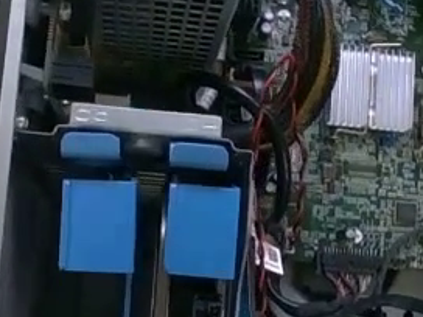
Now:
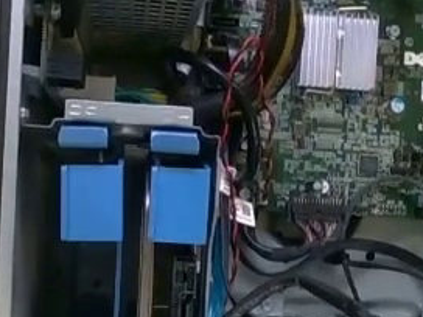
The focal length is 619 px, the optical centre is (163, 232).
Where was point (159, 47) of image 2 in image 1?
[178, 75]
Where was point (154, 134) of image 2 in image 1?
[174, 146]
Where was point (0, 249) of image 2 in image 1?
out of view
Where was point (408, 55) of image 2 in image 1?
out of view
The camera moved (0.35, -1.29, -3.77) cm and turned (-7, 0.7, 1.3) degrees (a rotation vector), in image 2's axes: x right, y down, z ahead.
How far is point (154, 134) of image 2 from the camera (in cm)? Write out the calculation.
Same point in image 1: (174, 146)
Lens distortion: small
Corrected for the turn = (174, 146) rotated by (7, -0.7, -1.3) degrees = (164, 67)
Shift in y = 67 - 134 = -67 px
Pixels from centre = 67 - 232 = -165 px
Depth = (focal length * move down - pixels from centre * move ahead) / shift = (619 * (-1.29) - (-165) * (-3.77)) / (-67) = (-798.51 - 622.05) / (-67) = -1420.56 / (-67) = 21.2 cm
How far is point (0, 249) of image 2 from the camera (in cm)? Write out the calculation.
Same point in image 1: out of view, so can't triangulate
Depth by eye: about 19.7 cm
